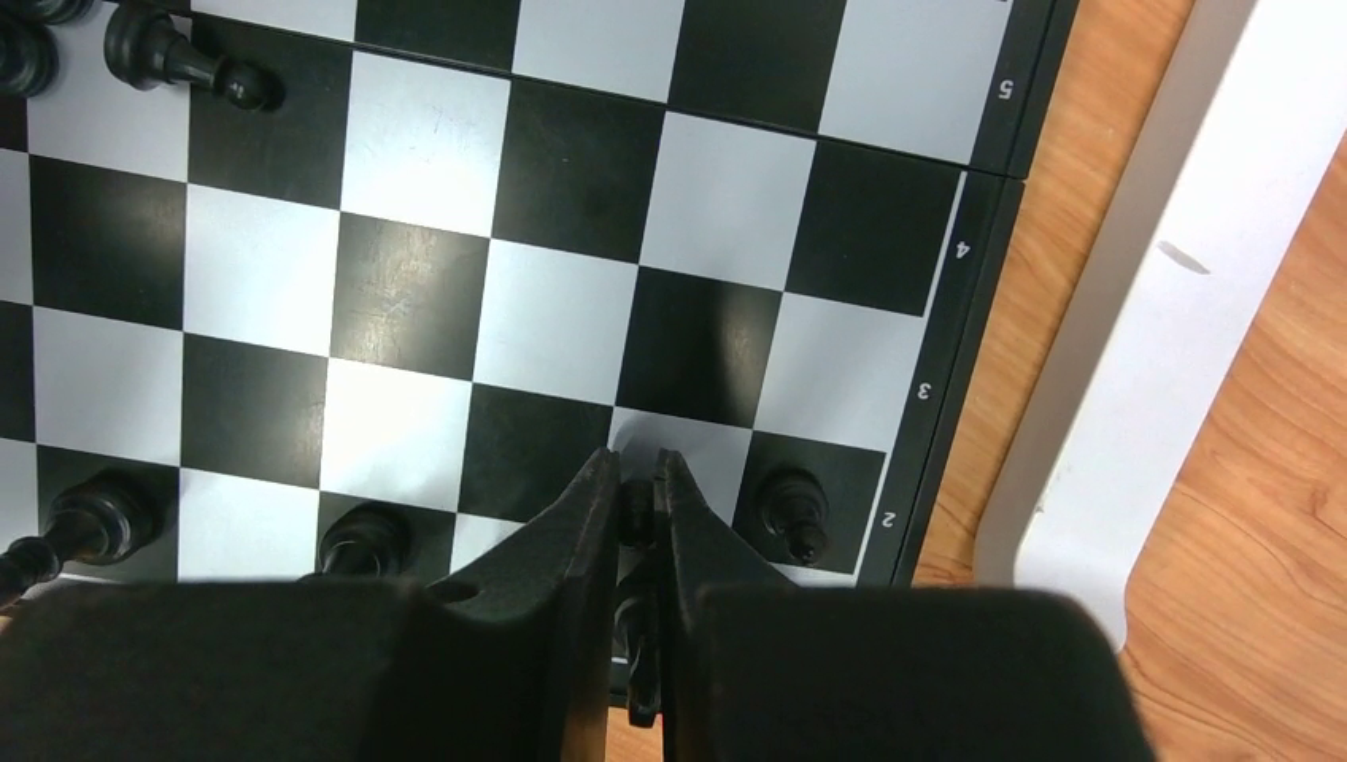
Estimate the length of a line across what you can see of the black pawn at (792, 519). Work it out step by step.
Actual span ≈ 1.4 cm
Endpoints: (775, 534), (823, 494)
Span in pixels = √((823 − 775)² + (534 − 494)²) = 62 px
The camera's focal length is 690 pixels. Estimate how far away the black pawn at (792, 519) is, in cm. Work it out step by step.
Distance from the camera = focal length × actual span ÷ span in pixels = 690 × 1.4 ÷ 62 = 15.6 cm
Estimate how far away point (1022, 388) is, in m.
0.171
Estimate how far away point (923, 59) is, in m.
0.138
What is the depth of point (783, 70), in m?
0.138
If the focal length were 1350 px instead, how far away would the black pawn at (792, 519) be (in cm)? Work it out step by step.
Distance from the camera = focal length × actual span ÷ span in pixels = 1350 × 1.4 ÷ 62 = 30.5 cm
